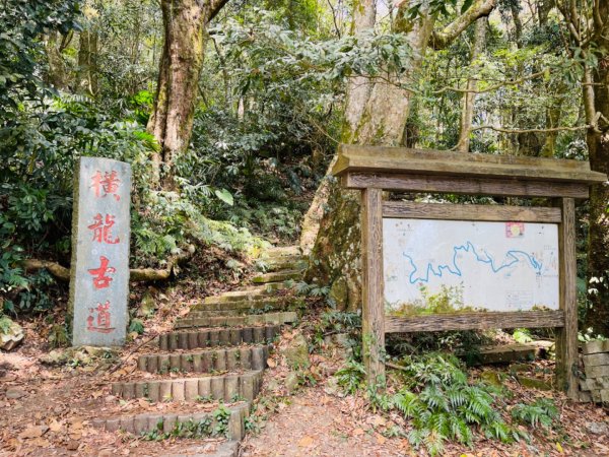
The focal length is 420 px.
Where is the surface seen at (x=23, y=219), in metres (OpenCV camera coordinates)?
(-3.77, -0.12, 5.61)

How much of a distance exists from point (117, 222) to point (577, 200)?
573 centimetres

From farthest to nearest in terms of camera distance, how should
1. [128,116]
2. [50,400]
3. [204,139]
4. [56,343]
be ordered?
[204,139] → [128,116] → [56,343] → [50,400]

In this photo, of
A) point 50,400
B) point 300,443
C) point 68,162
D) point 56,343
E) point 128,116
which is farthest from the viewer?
point 128,116

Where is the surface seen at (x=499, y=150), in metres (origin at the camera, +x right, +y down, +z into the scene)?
(6.20, -2.46, 13.24)

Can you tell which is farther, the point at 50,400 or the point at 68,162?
the point at 68,162

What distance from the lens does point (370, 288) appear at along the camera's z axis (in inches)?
157

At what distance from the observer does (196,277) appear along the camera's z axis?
7523 millimetres

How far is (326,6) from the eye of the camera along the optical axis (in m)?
14.4

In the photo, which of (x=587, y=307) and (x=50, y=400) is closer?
(x=50, y=400)

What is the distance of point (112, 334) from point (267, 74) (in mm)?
4001

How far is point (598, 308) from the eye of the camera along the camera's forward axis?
5.14 metres

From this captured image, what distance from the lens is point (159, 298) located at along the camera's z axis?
22.0 ft

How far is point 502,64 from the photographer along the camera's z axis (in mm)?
8305

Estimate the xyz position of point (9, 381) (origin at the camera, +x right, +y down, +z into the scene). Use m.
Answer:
(-3.14, 1.63, 4.45)

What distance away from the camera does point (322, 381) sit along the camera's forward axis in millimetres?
4180

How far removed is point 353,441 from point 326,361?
105cm

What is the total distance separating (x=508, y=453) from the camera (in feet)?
11.5

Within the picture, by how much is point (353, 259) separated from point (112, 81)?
34.7ft

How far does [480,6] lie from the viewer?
27.7 feet

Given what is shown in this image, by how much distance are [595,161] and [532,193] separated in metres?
1.46

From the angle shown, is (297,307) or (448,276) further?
(297,307)

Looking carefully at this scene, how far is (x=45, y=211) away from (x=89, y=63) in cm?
856
